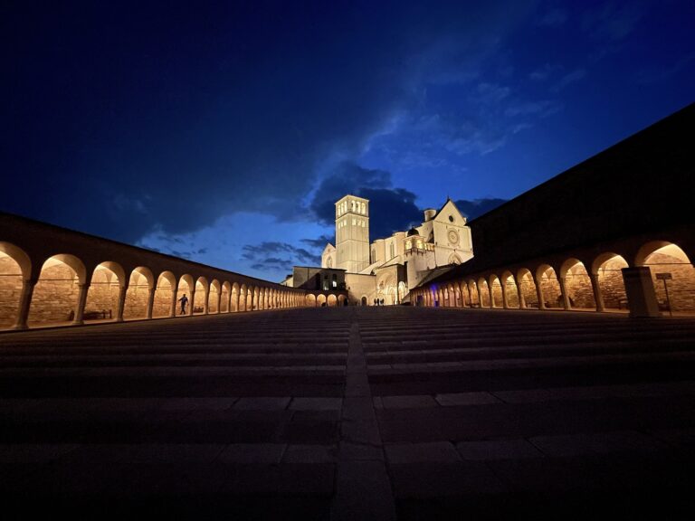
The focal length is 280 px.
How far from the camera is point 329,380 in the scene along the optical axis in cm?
348

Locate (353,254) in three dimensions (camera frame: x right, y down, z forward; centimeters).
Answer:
(148, -148, 7125)

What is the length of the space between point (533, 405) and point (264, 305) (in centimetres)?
3701

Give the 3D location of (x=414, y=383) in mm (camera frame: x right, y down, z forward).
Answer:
(784, 1436, 3299)

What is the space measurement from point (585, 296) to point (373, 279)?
4217 centimetres

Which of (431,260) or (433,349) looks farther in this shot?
(431,260)

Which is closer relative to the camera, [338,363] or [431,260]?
[338,363]

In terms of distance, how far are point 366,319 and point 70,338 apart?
10297 millimetres

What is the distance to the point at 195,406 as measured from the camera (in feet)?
8.84

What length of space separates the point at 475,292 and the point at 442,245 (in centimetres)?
2772

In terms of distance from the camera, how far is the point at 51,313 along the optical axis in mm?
15336

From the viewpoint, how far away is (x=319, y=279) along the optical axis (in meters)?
54.8

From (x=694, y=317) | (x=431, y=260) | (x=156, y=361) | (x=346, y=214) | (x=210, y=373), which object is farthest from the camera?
(x=346, y=214)

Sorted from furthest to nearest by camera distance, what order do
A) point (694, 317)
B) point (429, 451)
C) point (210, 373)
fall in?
point (694, 317)
point (210, 373)
point (429, 451)

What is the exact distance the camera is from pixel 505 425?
218 centimetres

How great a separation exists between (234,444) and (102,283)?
2152 centimetres

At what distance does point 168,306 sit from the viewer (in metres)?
21.7

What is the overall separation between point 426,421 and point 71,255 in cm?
1611

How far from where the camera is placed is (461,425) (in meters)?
2.21

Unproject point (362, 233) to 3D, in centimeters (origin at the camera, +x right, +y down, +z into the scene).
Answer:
(395, -706, 7506)

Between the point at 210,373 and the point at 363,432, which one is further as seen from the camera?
the point at 210,373

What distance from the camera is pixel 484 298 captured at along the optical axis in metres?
24.2

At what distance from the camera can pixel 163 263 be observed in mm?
17828
